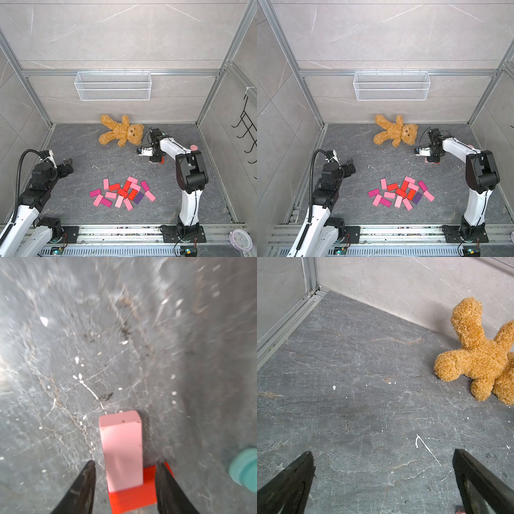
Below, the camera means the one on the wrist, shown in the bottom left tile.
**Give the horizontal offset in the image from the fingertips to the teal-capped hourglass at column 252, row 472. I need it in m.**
For the teal-capped hourglass at column 252, row 472: 0.126m right.

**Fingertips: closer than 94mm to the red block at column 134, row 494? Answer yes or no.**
Yes

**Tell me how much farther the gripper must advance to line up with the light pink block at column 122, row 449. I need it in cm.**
Something like 1.4cm.

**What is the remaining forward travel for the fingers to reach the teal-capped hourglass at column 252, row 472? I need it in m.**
That'd be 0.033m.

